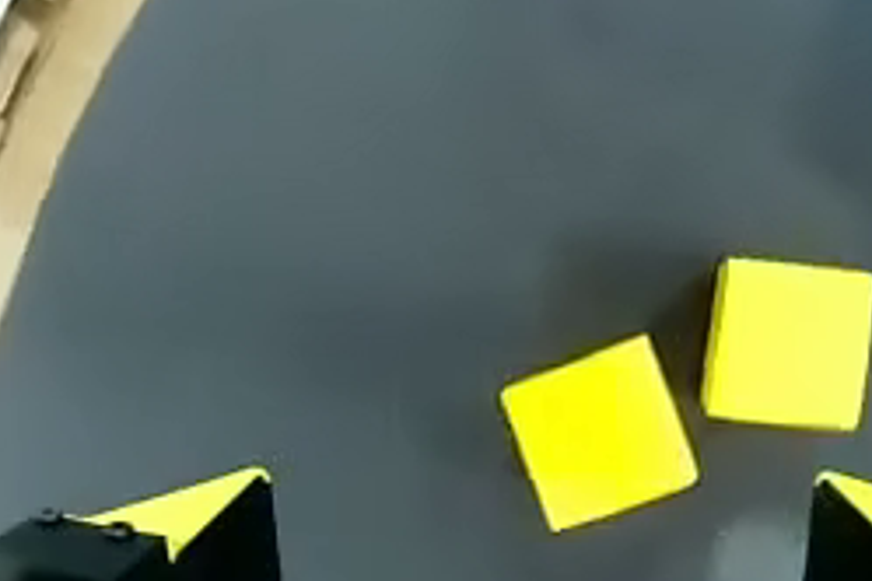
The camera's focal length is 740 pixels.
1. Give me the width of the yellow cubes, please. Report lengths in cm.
3.2
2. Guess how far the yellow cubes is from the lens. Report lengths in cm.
13.6
